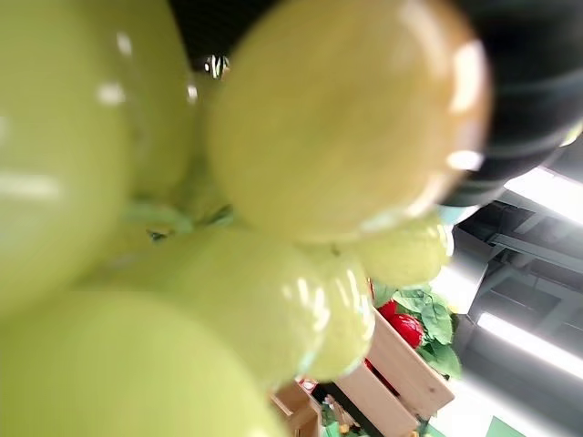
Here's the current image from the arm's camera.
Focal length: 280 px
Prompt: Which object, the spot at (125, 330) or the spot at (424, 279), has more distance to the camera? Tell me briefly.
Response: That would be the spot at (424, 279).

Prompt: What is the depth value of the spot at (240, 184) in cm? Tell me briefly.
Response: The spot at (240, 184) sits about 5.6 cm away.

Prompt: Checking: how far is the spot at (344, 362) from my camera right now in cm? Tell me briefly.
Response: 8.0 cm or so.

